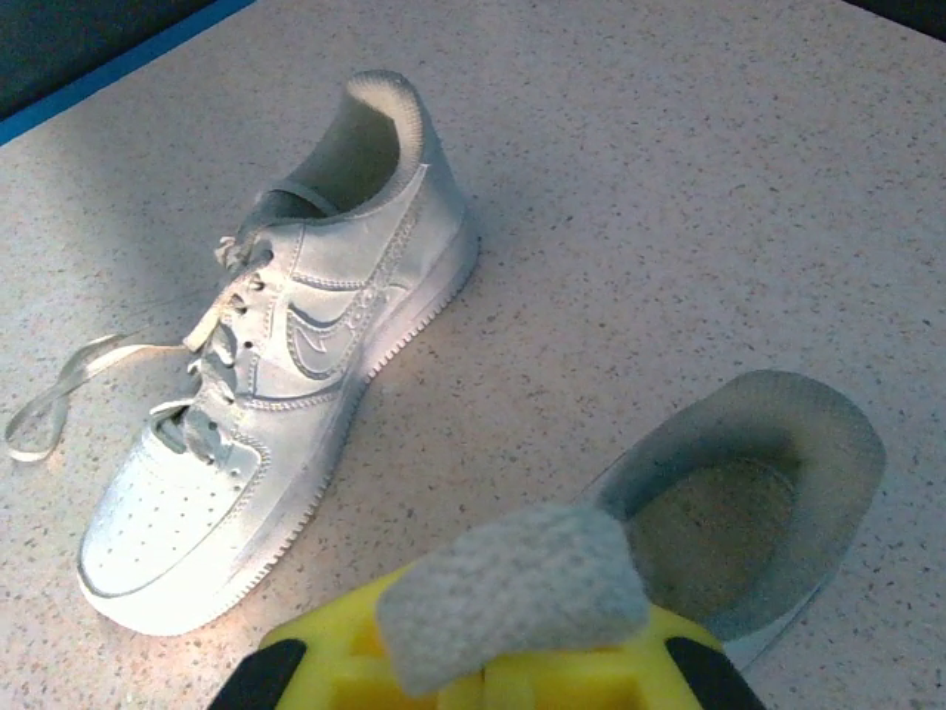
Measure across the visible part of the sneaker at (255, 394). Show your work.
Actual span: about 26.8 cm
Endpoints: (109, 618), (432, 126)
Span in the image = sqrt((432 - 109)^2 + (618 - 126)^2) = 589 px
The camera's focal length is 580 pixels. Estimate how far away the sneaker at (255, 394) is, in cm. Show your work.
Depth = focal length * actual span / span in the image = 580 * 26.8 / 589 = 26.4 cm
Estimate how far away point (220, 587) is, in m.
0.265
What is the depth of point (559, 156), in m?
0.387
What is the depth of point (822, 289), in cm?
30.6
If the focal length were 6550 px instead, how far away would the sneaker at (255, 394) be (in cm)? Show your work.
Depth = focal length * actual span / span in the image = 6550 * 26.8 / 589 = 298.0 cm
